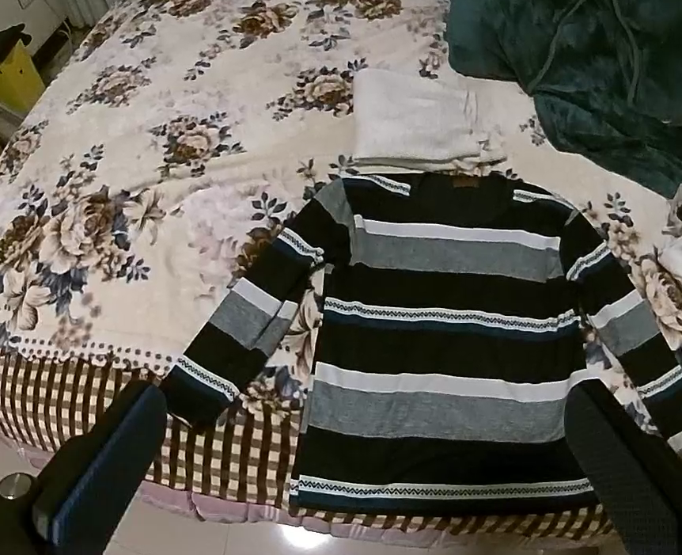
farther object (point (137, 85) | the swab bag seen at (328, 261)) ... Not in this picture
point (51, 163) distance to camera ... 1.060 meters
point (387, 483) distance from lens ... 0.681 meters
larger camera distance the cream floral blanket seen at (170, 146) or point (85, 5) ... Point (85, 5)
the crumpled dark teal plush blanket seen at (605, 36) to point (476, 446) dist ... 1.002 meters
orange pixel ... No orange visible
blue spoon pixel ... Blue spoon not found
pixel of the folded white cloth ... (415, 119)
